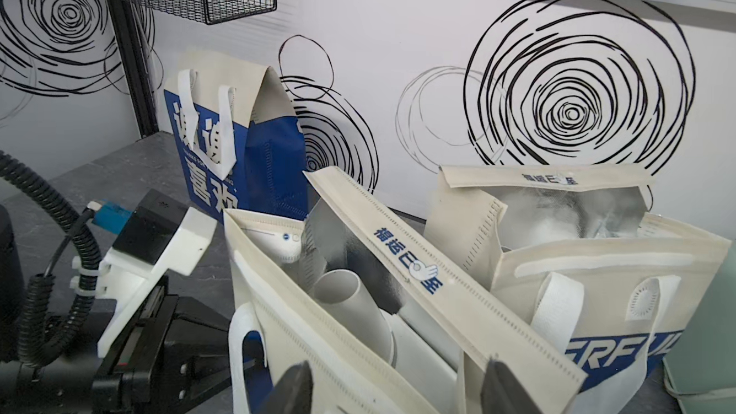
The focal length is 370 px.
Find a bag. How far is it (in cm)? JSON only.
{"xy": [241, 144], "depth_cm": 50.2}
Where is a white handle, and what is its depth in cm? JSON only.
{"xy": [601, 401], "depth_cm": 30.7}
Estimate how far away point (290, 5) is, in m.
0.67
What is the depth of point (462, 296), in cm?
18.6
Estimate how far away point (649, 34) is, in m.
0.49
